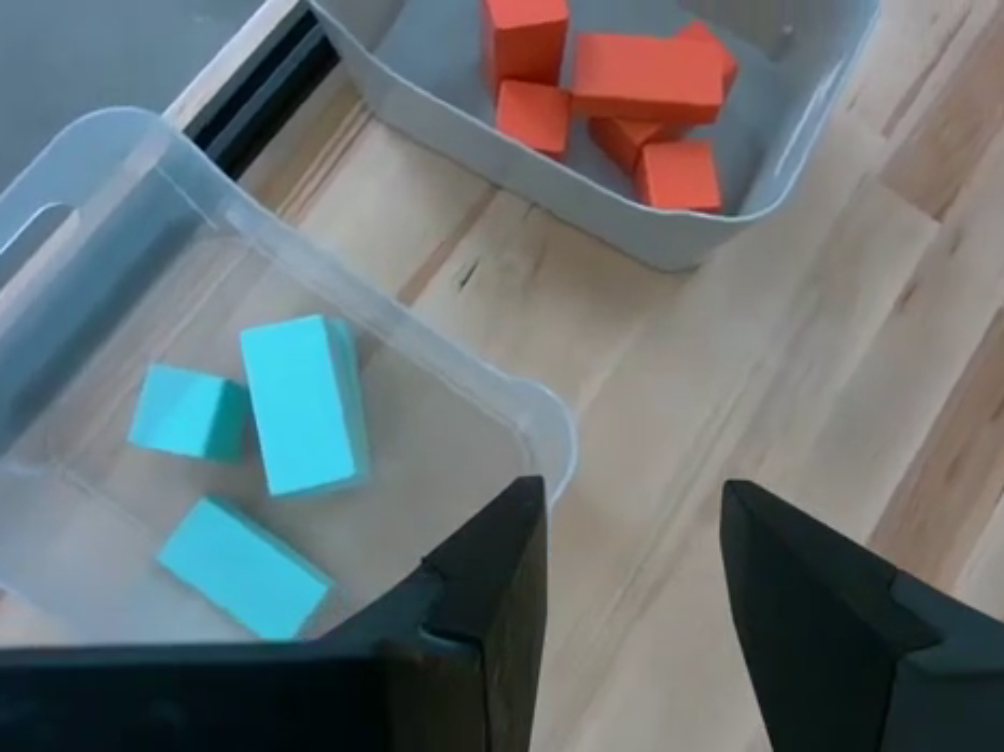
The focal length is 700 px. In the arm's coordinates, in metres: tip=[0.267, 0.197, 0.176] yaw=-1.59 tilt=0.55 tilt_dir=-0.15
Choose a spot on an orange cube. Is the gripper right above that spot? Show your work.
Orange cube: pixel (531, 106)
Going straight down, the gripper lands at: (581, 524)
Offset right in the image: about -0.023 m
Offset up in the image: about 0.168 m
Image right, in the arm's axes = (cos(yaw), sin(yaw)) = (cos(-1.59), sin(-1.59)) = (-0.019, -1.000)
Image up, in the arm's axes = (-sin(yaw), cos(yaw)) = (1.000, -0.019)
Move = offset right * image right + offset up * image up = -0.023 * (-0.019, -1.000) + 0.168 * (1.000, -0.019) = (0.168, 0.020) m
Target = tip + move = (0.267, 0.197) + (0.168, 0.020) = (0.435, 0.217) m
Distance to move = sqrt(0.168^2 + 0.020^2) = 0.169 m
Lined up (within 0.02 m)? 0.169 >= 0.02, so no
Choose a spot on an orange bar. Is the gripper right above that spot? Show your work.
Orange bar: pixel (645, 78)
Going straight down, the gripper lands at: (581, 524)
Offset right in the image: about 0.023 m
Offset up in the image: about 0.173 m
Image right, in the arm's axes = (cos(yaw), sin(yaw)) = (cos(-1.59), sin(-1.59)) = (-0.019, -1.000)
Image up, in the arm's axes = (-sin(yaw), cos(yaw)) = (1.000, -0.019)
Move = offset right * image right + offset up * image up = 0.023 * (-0.019, -1.000) + 0.173 * (1.000, -0.019) = (0.173, -0.026) m
Target = tip + move = (0.267, 0.197) + (0.173, -0.026) = (0.440, 0.171) m
Distance to move = sqrt(0.173^2 + (-0.026)^2) = 0.175 m
Lined up (within 0.02 m)? 0.175 >= 0.02, so no
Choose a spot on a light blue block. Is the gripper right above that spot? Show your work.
Light blue block: pixel (225, 552)
Going straight down, the gripper lands at: (581, 524)
Offset right in the image: about -0.135 m
Offset up in the image: about -0.012 m
Image right, in the arm's axes = (cos(yaw), sin(yaw)) = (cos(-1.59), sin(-1.59)) = (-0.019, -1.000)
Image up, in the arm's axes = (-sin(yaw), cos(yaw)) = (1.000, -0.019)
Move = offset right * image right + offset up * image up = -0.135 * (-0.019, -1.000) + (-0.012) * (1.000, -0.019) = (-0.009, 0.135) m
Target = tip + move = (0.267, 0.197) + (-0.009, 0.135) = (0.258, 0.332) m
Distance to move = sqrt((-0.009)^2 + 0.135^2) = 0.135 m
Lined up (within 0.02 m)? 0.135 >= 0.02, so no
